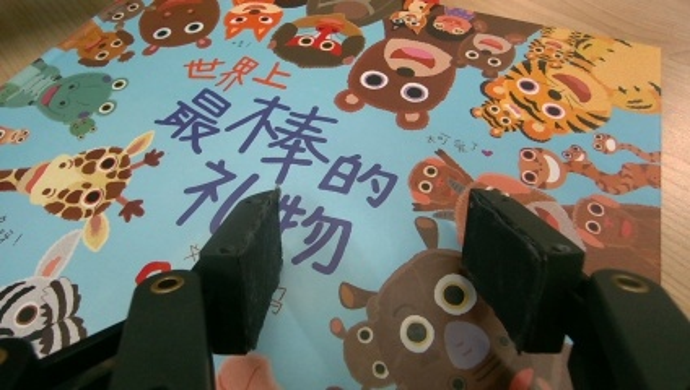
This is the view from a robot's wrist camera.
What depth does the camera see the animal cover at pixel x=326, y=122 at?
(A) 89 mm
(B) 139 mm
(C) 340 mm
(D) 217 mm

B

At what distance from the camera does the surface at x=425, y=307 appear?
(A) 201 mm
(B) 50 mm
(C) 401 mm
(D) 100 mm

D

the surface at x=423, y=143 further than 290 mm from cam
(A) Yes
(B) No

B

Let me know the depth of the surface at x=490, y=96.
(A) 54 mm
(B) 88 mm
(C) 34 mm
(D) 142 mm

D

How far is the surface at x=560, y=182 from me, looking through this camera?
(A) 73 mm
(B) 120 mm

B

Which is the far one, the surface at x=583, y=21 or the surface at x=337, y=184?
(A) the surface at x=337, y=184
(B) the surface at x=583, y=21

B

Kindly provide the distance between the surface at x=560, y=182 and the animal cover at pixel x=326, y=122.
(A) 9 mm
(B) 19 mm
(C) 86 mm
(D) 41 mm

C

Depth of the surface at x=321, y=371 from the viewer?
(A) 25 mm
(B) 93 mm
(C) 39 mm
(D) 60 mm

B

